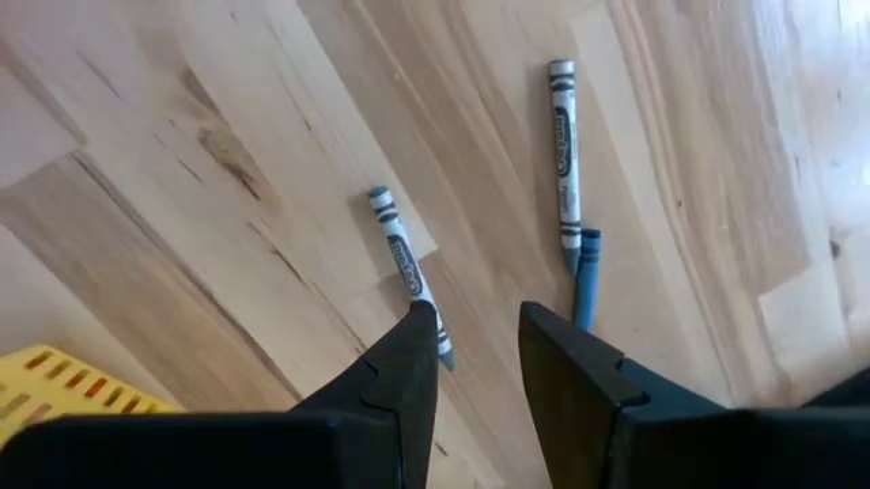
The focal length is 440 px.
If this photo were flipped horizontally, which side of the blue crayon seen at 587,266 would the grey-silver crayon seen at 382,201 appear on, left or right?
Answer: Right
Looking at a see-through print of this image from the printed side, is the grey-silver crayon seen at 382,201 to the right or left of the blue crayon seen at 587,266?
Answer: Left
